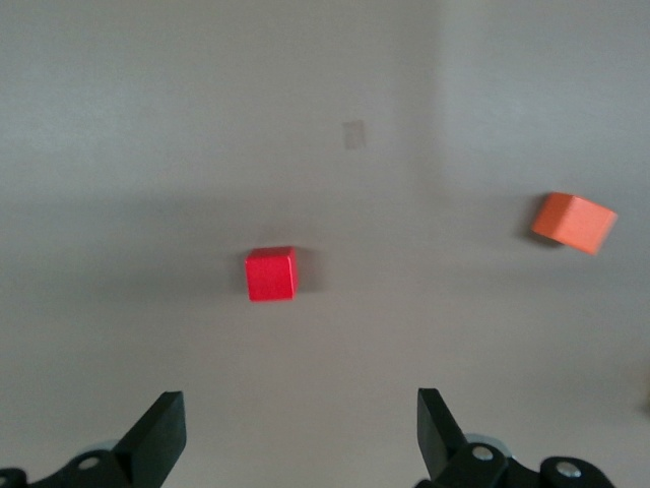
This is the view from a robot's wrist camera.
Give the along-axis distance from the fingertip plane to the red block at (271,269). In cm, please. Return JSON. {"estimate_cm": 26.1}
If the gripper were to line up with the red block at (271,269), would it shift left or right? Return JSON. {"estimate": "left"}
